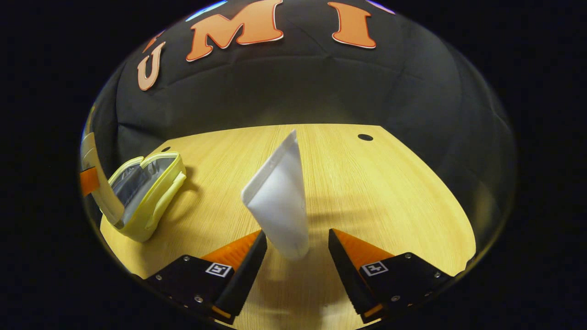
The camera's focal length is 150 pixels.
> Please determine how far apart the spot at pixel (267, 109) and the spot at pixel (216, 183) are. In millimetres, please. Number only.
364
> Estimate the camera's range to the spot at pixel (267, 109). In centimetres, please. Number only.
50.8
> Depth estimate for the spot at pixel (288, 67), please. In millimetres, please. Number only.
378
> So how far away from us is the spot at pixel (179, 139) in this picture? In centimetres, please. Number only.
56.8
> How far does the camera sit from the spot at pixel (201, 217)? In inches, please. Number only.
8.8
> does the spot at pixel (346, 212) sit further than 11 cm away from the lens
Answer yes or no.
yes
